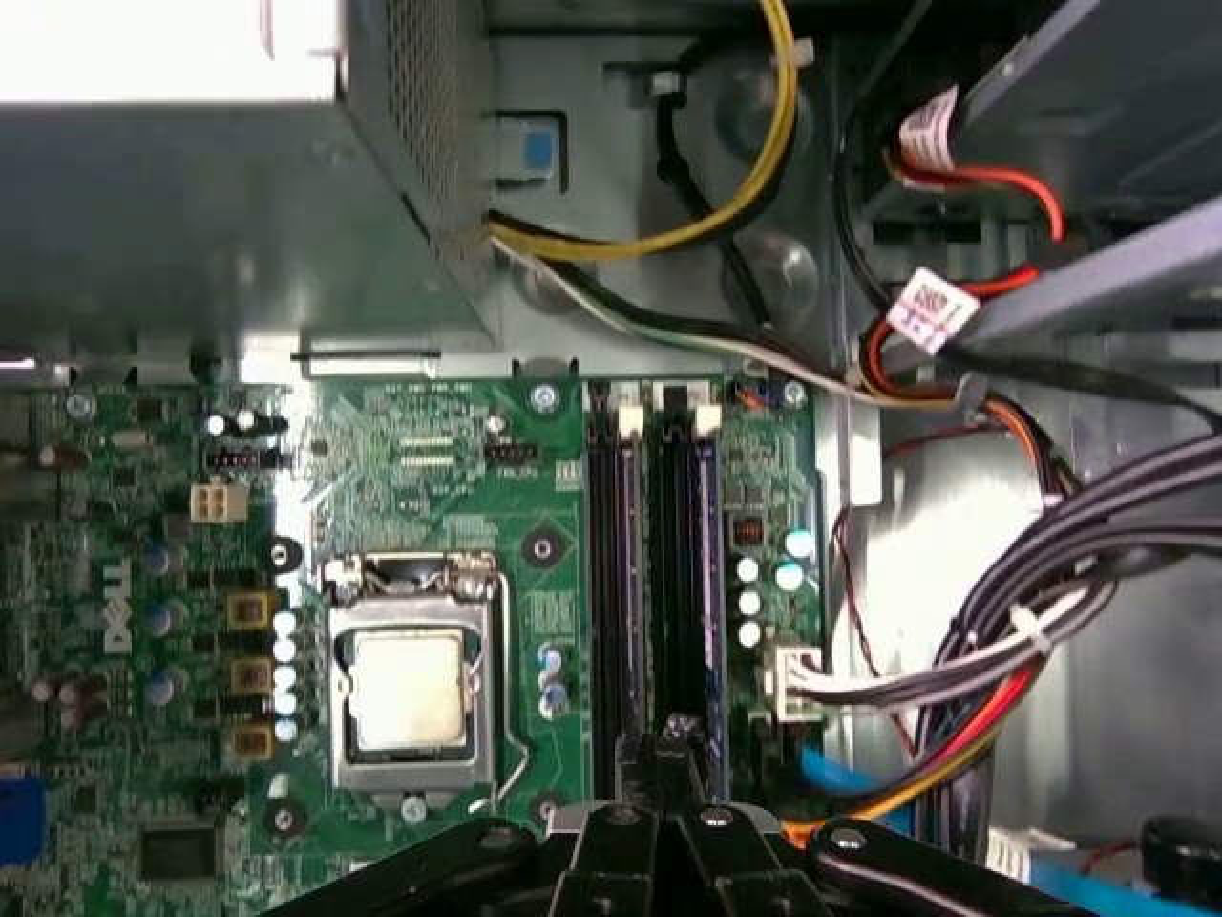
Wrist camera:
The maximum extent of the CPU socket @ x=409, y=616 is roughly 7 centimeters.
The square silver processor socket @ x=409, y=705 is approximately 3 centimeters in width.
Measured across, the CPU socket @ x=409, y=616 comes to 5 centimeters.
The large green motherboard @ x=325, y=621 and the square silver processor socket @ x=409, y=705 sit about 3 centimeters from each other.
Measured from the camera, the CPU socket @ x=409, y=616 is 21 centimeters away.
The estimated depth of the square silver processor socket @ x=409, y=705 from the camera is 21 centimeters.
